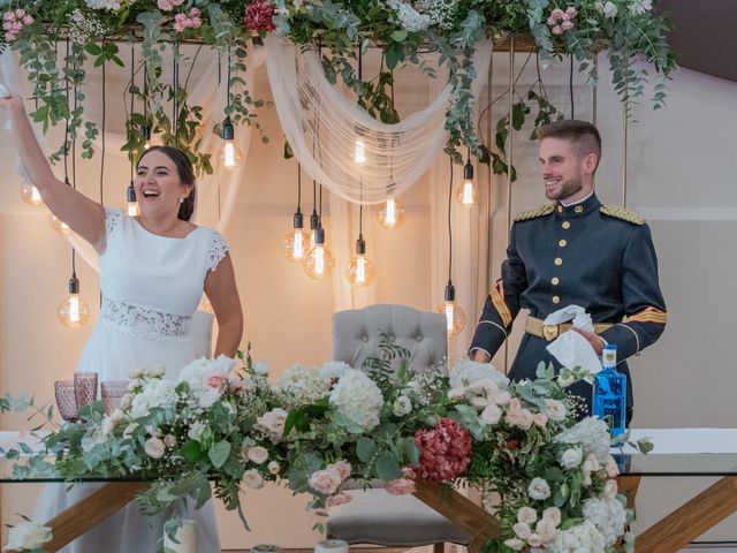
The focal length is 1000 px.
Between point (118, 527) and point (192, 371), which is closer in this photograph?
point (192, 371)

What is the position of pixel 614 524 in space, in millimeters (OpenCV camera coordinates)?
(467, 471, 1906)

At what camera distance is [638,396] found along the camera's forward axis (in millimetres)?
4367

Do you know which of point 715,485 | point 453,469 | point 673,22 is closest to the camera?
point 453,469

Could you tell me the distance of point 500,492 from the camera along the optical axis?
6.49 ft

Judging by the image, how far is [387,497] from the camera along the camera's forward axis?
3.02 m

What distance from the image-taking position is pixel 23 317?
13.9ft

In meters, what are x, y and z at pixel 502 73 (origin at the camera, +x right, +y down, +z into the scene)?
(0.58, -0.88, 4.34)

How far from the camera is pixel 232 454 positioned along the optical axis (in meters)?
1.84

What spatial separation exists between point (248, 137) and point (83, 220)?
1031 mm

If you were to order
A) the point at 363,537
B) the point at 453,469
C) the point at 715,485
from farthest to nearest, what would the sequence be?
the point at 363,537, the point at 715,485, the point at 453,469

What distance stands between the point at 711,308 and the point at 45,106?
9.39ft

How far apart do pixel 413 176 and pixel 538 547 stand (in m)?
2.08

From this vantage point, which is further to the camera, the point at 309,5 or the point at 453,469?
the point at 309,5

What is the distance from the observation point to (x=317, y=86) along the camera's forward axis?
357 centimetres

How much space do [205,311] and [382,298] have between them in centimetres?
99

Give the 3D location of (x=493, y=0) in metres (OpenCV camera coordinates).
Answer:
(0.43, -0.96, 3.49)

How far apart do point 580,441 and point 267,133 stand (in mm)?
2664

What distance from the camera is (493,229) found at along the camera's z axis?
4.34 m

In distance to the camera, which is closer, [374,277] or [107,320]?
[107,320]

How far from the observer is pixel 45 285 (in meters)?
4.26

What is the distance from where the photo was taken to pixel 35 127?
369cm

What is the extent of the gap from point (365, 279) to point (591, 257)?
130 centimetres
